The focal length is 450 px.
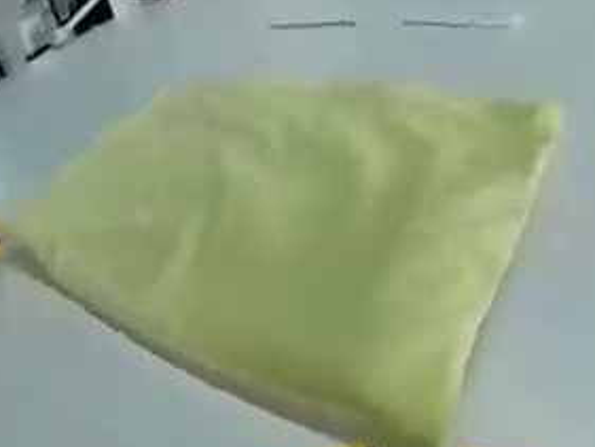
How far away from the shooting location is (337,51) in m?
0.403

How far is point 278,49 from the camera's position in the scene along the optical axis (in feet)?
1.496

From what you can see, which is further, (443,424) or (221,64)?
(221,64)

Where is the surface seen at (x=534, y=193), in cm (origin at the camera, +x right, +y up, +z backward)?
(11.2, 1.5, -19.2)

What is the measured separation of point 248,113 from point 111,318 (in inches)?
7.30

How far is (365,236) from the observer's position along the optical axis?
0.662 feet

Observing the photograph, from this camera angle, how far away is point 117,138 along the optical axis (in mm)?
390

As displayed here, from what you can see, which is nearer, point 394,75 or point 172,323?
point 172,323

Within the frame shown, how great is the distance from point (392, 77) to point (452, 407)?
0.262 m

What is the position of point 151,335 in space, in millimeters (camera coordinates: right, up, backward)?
(-70, -51, -199)

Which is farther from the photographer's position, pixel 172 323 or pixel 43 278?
pixel 43 278

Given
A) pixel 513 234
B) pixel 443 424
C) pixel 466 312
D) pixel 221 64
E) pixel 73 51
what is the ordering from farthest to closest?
pixel 73 51, pixel 221 64, pixel 513 234, pixel 466 312, pixel 443 424

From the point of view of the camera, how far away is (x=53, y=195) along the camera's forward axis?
0.351m

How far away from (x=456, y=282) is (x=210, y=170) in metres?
0.180

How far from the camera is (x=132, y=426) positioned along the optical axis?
16.5 cm

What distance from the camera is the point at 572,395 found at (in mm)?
119

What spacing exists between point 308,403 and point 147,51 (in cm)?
66.3

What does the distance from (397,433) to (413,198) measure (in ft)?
0.373

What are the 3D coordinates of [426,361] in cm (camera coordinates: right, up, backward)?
(4.4, -4.8, -14.6)

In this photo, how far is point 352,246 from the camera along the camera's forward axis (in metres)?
0.200

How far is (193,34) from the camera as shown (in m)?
0.639

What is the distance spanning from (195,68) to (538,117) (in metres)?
0.384

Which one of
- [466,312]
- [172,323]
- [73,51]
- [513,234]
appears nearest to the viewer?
[466,312]
